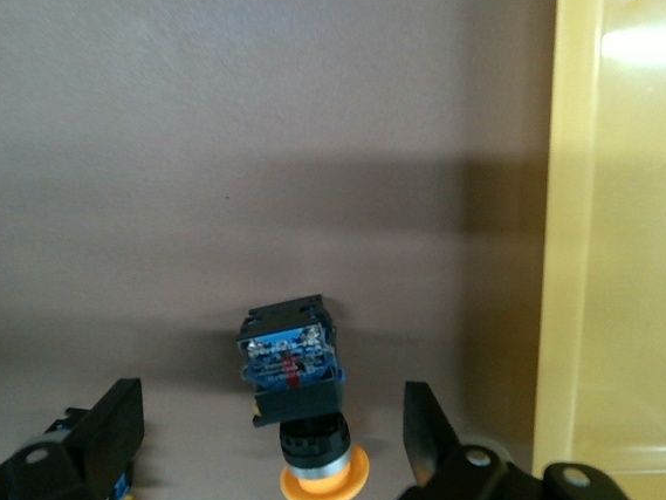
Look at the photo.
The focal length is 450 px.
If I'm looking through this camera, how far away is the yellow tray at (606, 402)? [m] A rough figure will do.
Looking through the camera, the yellow tray at (606, 402) is about 0.20 m away.
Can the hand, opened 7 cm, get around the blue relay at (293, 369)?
Yes
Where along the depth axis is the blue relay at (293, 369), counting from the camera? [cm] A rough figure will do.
The blue relay at (293, 369) sits 17 cm from the camera.
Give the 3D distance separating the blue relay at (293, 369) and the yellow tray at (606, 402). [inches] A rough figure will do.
The segment joining the blue relay at (293, 369) and the yellow tray at (606, 402) has a length of 6 in.
